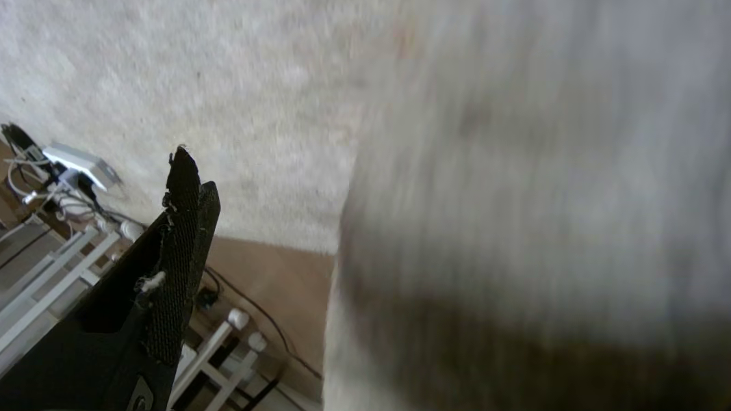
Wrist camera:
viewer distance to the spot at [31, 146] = 40in.
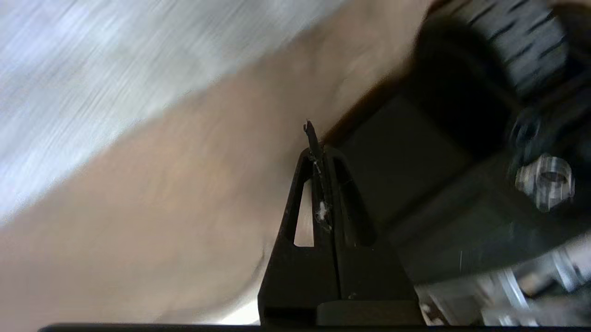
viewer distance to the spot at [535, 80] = 10in.
